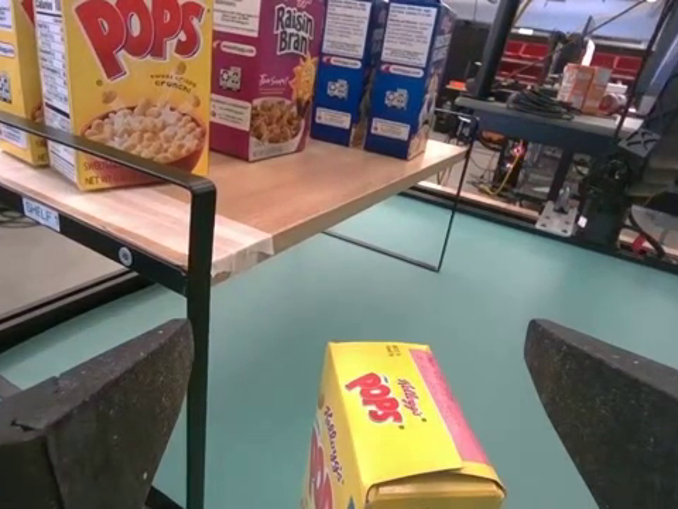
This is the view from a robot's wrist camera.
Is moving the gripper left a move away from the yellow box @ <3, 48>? No
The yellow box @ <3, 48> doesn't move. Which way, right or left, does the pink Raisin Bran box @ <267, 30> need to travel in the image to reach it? left
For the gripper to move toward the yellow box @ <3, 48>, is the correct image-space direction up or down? up
